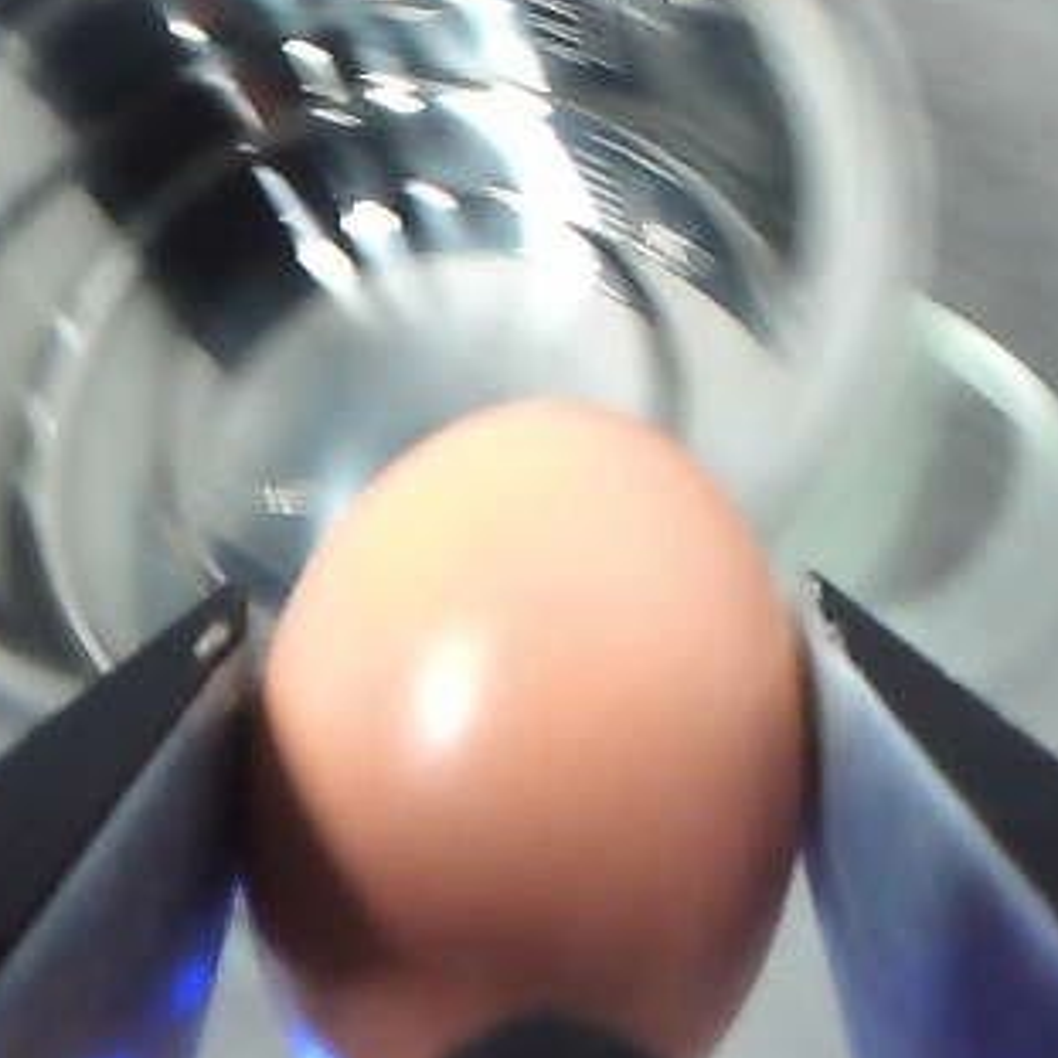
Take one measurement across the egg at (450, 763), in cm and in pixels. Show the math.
True size ≈ 4.1 cm
Opposite edges: (245, 795), (807, 708)
Apparent size = sqrt((807 - 245)^2 + (795 - 708)^2) = 569 px
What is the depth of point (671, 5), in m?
0.341
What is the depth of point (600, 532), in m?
0.109
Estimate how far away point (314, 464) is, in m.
0.402
